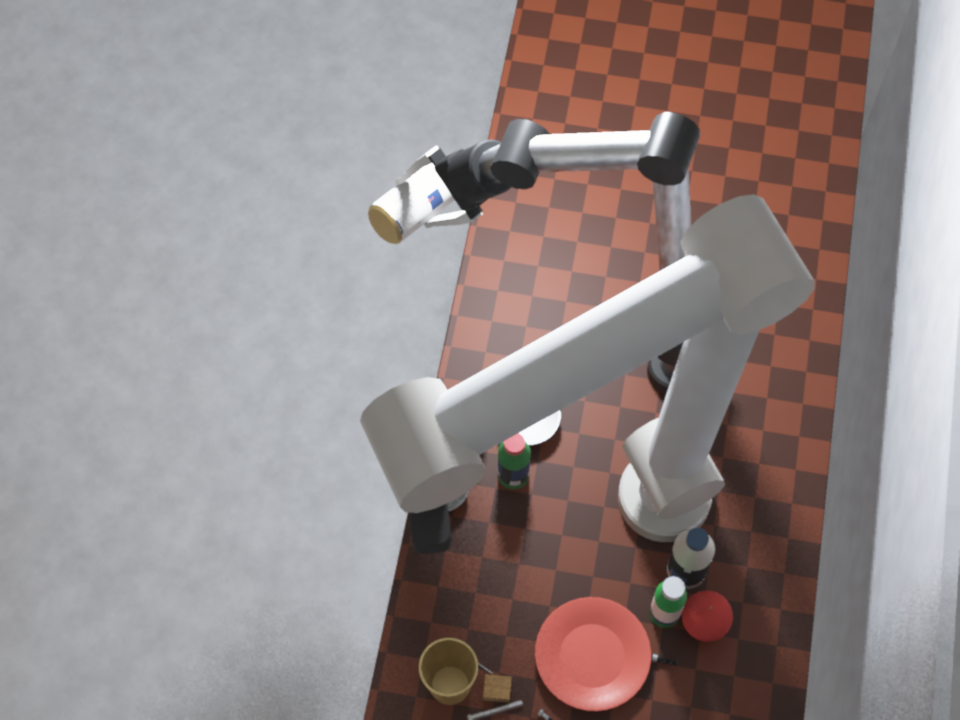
Estimate the distance that separates the bottle near [668, 602] and the hex key near [494, 710].
(a) 0.69 m
(b) 0.29 m
(c) 0.44 m
b
Estimate the distance that separates pixel [105, 631] and the cup near [448, 670].
(a) 0.33 m
(b) 0.61 m
(c) 1.15 m
c
Estimate the distance that separates pixel [354, 204] and pixel [685, 584].
(a) 1.55 m
(b) 0.88 m
a
Estimate the distance that separates pixel [355, 688] and pixel [805, 166].
(a) 1.32 m
(b) 0.69 m
a
Estimate the distance that separates pixel [633, 464] and pixel [749, 526].
(a) 0.12 m
(b) 0.23 m
(c) 0.06 m
b
Determine the additional camera distance of pixel [105, 631] over the hex key near [494, 710].
(a) 1.33 m
(b) 1.88 m
(c) 0.94 m
c
quick q: the cup near [448, 670] under 5.3 m from the cam?
(a) Yes
(b) No
a
I need to know: is pixel [355, 688] over 7.2 m from the camera?
(a) No
(b) Yes
a
